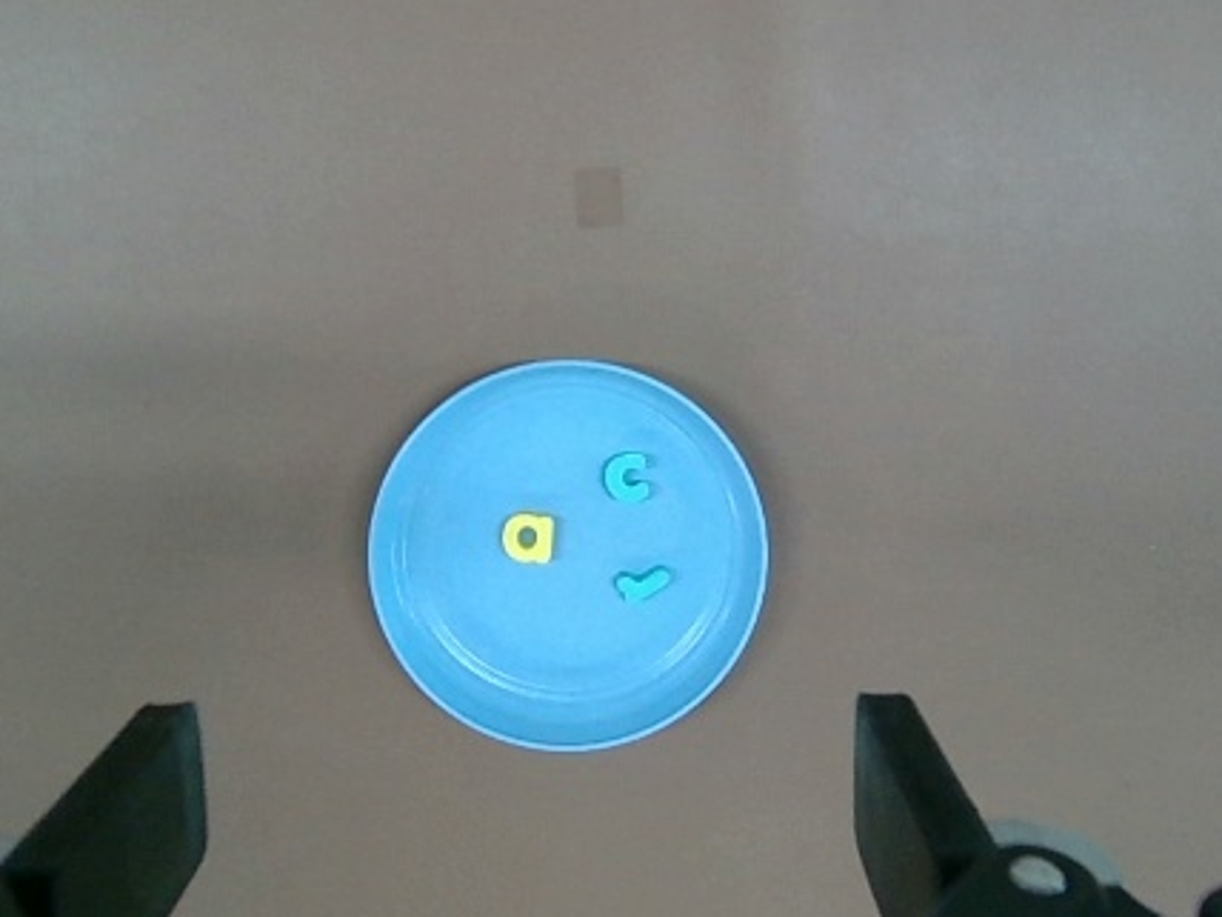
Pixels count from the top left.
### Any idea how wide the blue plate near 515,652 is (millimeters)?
202 mm

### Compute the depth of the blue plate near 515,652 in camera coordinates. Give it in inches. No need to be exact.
22 in

